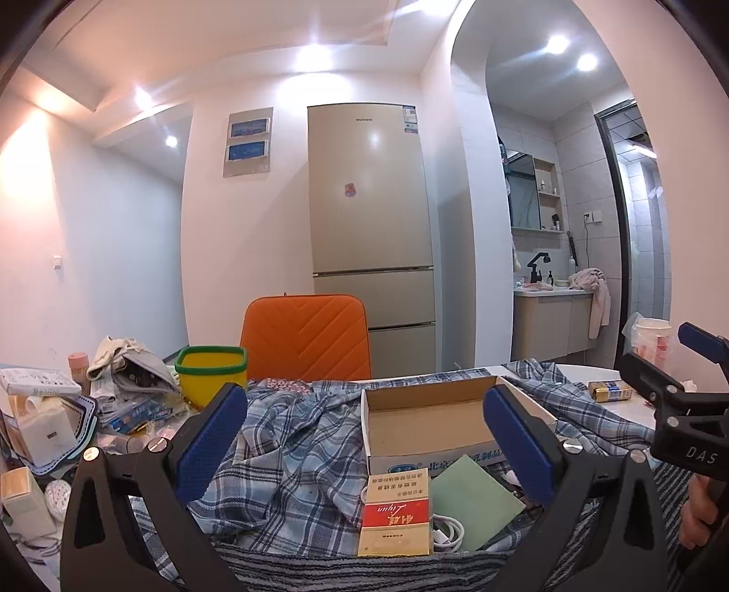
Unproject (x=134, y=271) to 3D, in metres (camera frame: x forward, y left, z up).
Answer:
(2.237, 2.437, 0.354)

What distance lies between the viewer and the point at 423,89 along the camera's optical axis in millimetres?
1533

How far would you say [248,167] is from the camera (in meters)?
1.521

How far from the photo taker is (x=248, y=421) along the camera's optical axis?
29.8cm

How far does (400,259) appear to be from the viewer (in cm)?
117.7

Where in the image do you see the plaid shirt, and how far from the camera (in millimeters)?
(292, 437), 346 millimeters

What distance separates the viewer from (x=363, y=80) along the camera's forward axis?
4.996 ft

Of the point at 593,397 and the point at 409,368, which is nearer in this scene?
the point at 593,397

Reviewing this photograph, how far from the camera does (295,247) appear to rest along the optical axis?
63.29 inches

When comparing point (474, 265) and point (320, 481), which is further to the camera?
point (474, 265)

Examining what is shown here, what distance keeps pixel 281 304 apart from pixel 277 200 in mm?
1101

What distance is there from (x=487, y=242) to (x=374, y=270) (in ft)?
2.008

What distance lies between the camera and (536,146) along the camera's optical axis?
5.587 feet

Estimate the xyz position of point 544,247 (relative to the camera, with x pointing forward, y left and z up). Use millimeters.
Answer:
(1780, -1380, 429)

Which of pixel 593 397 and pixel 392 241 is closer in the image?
pixel 593 397

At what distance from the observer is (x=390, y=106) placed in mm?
1095

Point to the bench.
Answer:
(629, 412)

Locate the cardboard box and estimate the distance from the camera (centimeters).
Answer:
[433,410], 42.4 centimeters

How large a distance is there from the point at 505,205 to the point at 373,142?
0.749 meters

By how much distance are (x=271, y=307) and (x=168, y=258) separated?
313.9 cm
